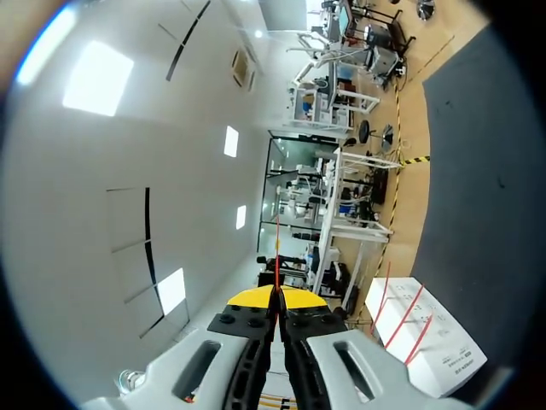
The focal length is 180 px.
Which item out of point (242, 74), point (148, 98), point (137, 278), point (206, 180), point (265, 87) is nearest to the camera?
point (148, 98)

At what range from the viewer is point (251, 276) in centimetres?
458.2

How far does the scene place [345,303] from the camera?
223.5cm

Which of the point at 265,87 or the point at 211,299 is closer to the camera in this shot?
the point at 211,299

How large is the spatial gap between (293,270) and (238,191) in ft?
7.320

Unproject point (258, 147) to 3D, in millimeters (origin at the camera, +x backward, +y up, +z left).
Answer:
(-4996, 1790, 570)

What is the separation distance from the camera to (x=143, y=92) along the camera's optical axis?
1114 mm

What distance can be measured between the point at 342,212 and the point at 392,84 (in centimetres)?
233.0

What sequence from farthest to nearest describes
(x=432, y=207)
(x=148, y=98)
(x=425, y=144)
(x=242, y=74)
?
1. (x=242, y=74)
2. (x=148, y=98)
3. (x=425, y=144)
4. (x=432, y=207)

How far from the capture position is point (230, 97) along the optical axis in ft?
9.499

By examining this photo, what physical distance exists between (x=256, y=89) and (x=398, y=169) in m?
4.094

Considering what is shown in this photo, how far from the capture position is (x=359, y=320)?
1.856 meters

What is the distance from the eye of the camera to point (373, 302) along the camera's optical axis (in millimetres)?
269

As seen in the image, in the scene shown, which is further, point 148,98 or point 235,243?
point 235,243

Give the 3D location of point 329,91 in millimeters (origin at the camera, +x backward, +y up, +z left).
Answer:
(-2277, 1814, -806)

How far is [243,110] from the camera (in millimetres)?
3590

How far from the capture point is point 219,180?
3.231 meters

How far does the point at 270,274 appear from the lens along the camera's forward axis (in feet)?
7.578

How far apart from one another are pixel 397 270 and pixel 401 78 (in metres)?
2.126

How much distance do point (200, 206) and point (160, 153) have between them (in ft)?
4.091

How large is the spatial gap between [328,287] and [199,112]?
3.519 metres

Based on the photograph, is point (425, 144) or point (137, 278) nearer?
point (425, 144)

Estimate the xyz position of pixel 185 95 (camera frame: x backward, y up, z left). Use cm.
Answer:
(-174.3, 145.6, 118.0)
